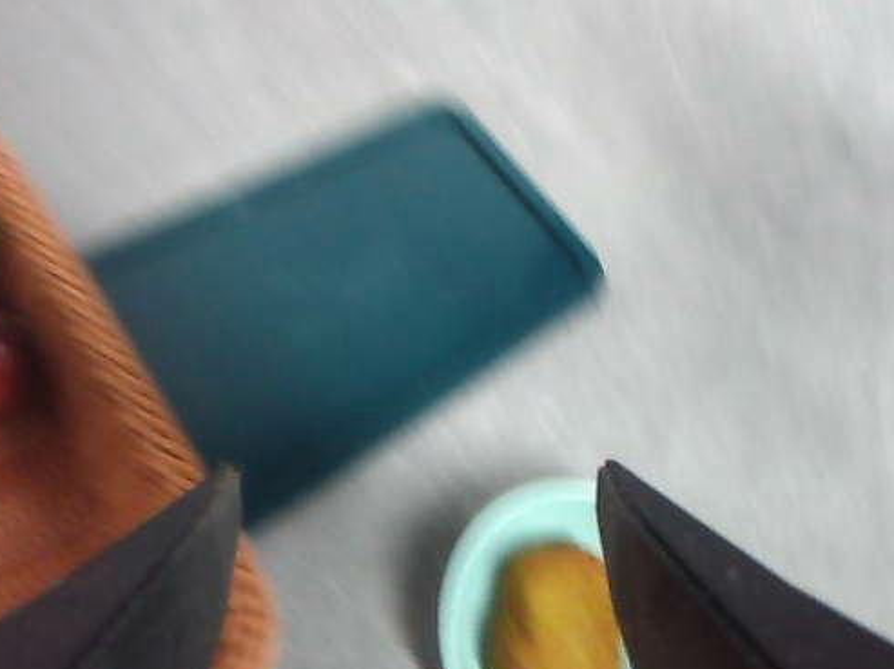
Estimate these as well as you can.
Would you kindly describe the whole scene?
A light grey surface holds a flat, dark teal rectangular object with a raised rim at one end, partly hidden by a brown container with a ridged rim on the left. Near the bottom, a pale mint round dish contains a yellow-orange item. Two dark gripper fingers extend into view from the lower corners.
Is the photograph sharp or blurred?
The photograph is noticeably blurred.
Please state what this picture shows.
The picture shows a dark teal rectangular object, part of a brown woven-textured container and a pale mint round dish holding a yellow item, all on a light grey surface, with dark gripper fingers at the lower edge.
how much to move the arm left or right and up or down so it lines up with the bowl at pixel (x=472, y=582)
Use millimetres. No need to be exact. Number only. Use signs: + is left and up.
(-21, -176)
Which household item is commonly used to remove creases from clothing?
A clothes iron.
